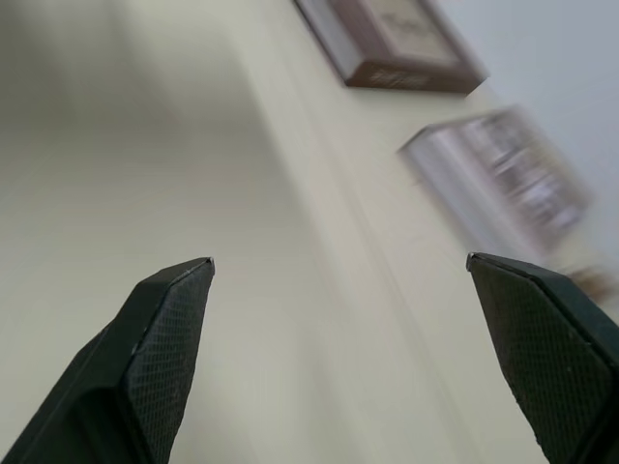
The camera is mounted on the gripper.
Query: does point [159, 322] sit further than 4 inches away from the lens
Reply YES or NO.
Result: NO
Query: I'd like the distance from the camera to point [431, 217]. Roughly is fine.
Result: 14 inches
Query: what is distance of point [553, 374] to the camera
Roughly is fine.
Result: 3 inches
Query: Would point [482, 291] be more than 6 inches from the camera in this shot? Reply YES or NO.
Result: NO
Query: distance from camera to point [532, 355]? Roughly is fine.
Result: 3 inches
